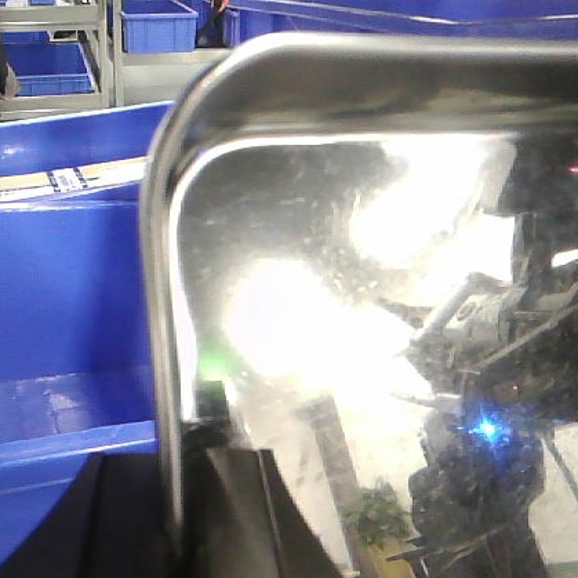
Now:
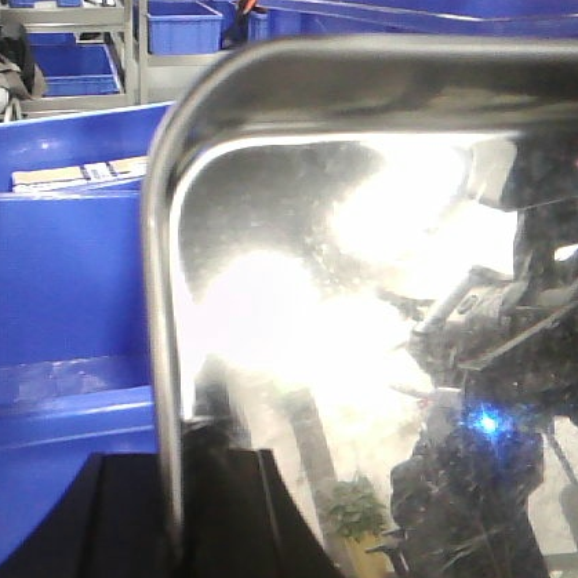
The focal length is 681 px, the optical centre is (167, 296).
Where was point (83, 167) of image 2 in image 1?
[50, 173]
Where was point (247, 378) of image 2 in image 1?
hidden
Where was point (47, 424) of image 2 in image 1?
out of view
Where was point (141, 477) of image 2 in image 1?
on the gripper
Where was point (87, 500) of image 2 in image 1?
on the gripper
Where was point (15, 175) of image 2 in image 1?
out of view
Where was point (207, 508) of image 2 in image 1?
on the gripper
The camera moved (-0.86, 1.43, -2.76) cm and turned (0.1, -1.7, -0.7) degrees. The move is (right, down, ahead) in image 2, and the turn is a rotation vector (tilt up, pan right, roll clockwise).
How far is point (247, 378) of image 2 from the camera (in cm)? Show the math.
Match in image 1: hidden, so can't triangulate
Depth ≈ 16.0 cm
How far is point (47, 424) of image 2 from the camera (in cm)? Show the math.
Match in image 1: out of view, so can't triangulate
Depth ≈ 30.4 cm
